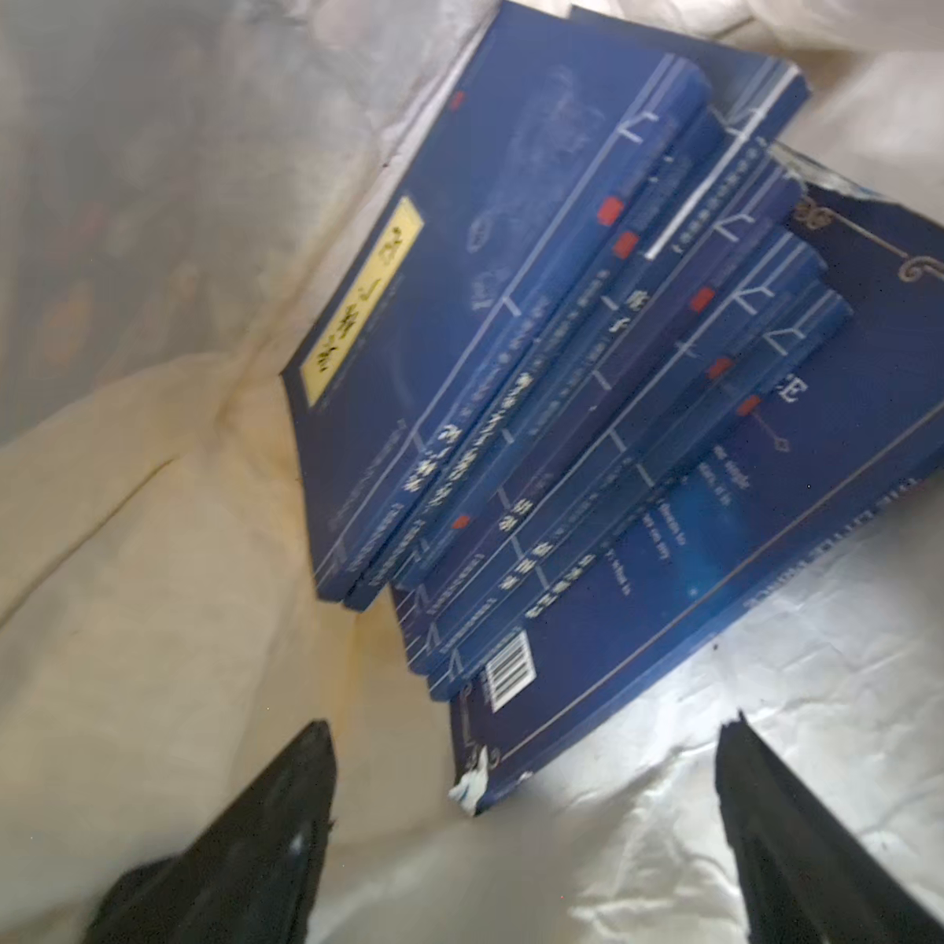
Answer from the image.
Seen from the gripper's frame, the fingertips reach the bigger ornate-bordered book at (879, 459) by moving 8.8 centimeters right, 2.8 centimeters up and 5.8 centimeters forward.
According to the wrist camera, the books at (567, 367) sits relative to the claw's center line at 3.8 centimeters up.
The arm brings its fingertips to the yellow label at (365, 301) by translating the gripper 7.3 centimeters left, 4.3 centimeters up and 16.9 centimeters forward.
In the photo, the books at (567, 367) is found to the right of the gripper.
Moving straight along its axis, the tool tip reaches the level of the books at (567, 367) after 9.9 centimeters.
